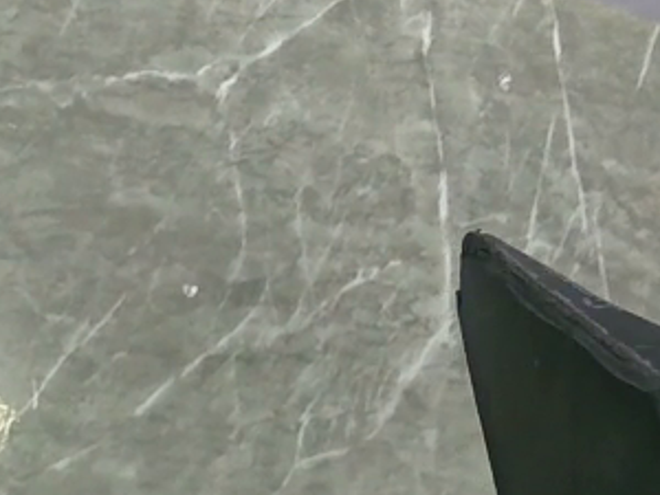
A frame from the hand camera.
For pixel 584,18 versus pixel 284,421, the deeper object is pixel 584,18.
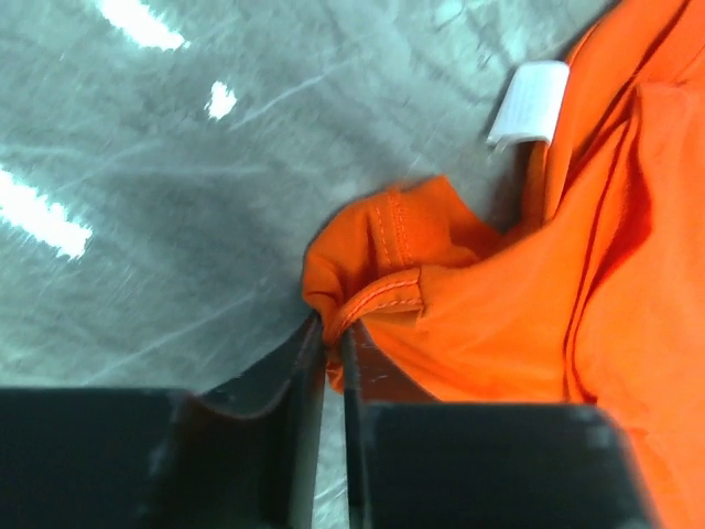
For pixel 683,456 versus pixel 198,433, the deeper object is pixel 683,456.
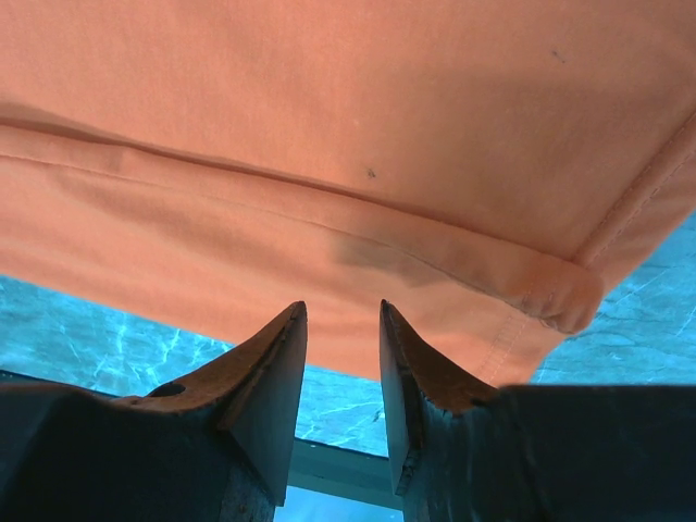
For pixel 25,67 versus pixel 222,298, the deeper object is pixel 222,298.
